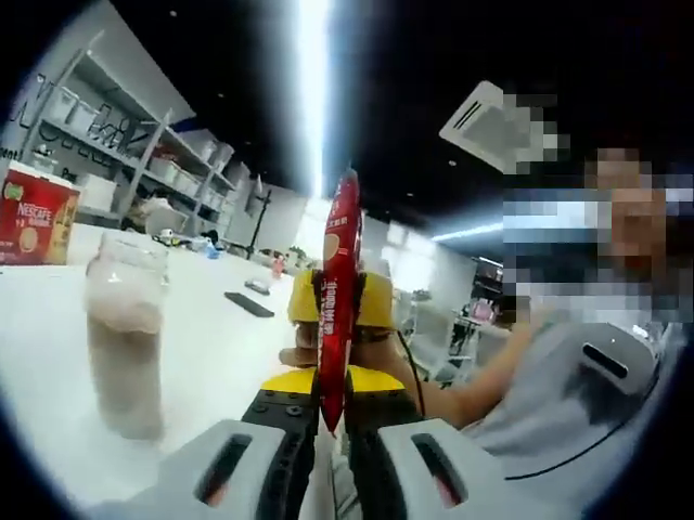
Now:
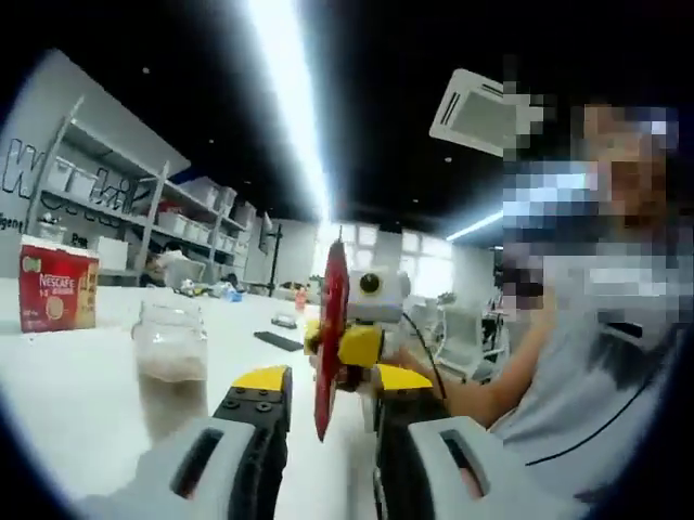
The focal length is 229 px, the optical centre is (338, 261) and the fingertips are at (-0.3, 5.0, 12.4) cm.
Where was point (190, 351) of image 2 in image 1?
[146, 296]
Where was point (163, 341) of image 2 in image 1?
[118, 282]
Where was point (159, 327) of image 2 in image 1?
[117, 265]
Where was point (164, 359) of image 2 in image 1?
[117, 302]
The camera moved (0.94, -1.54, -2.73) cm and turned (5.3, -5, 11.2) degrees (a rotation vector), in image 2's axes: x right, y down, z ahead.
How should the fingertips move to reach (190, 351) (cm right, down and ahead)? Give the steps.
In image 1: (146, 296)
Lens distortion: too large to triangulate
Depth ≈ 15.1 cm
Right of the camera ≈ -12.4 cm
Down from the camera ≈ 7.5 cm
Offset = (right, down, depth) - fingertips = (-12.4, 7.5, 15.1) - (-0.3, 5.0, 12.4) = (-12.1, 2.5, 2.7) cm
Is that point where the fingertips would close? no
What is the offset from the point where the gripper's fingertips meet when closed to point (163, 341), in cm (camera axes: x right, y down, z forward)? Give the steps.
In image 1: (118, 282)
Lens distortion: too large to triangulate
Depth ≈ 13.5 cm
Right of the camera ≈ -14.1 cm
Down from the camera ≈ 6.5 cm
Offset = (right, down, depth) - fingertips = (-14.1, 6.5, 13.5) - (-0.3, 5.0, 12.4) = (-13.8, 1.5, 1.1) cm
Is that point where the fingertips would close? no
